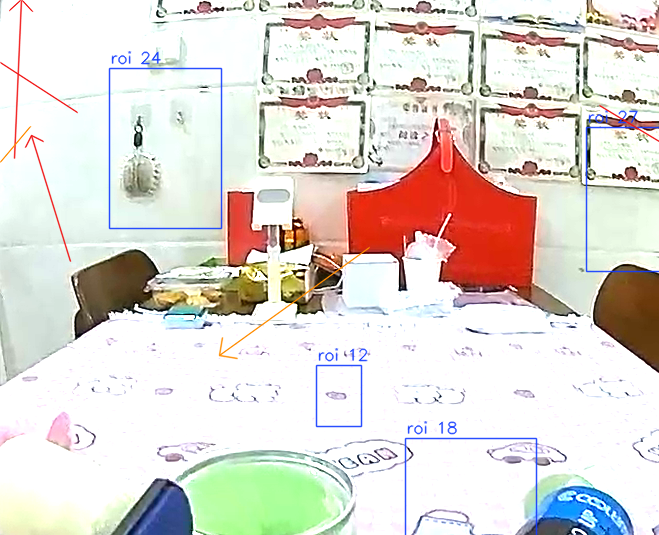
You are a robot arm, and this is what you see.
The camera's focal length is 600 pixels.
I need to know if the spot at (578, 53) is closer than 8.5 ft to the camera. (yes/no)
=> Yes
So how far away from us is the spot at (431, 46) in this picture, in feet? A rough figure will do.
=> 5 ft
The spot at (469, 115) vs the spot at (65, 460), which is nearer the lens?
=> The spot at (65, 460)
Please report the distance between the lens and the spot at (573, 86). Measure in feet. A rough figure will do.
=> 5 ft
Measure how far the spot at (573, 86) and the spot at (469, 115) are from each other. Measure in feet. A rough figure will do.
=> 1 ft
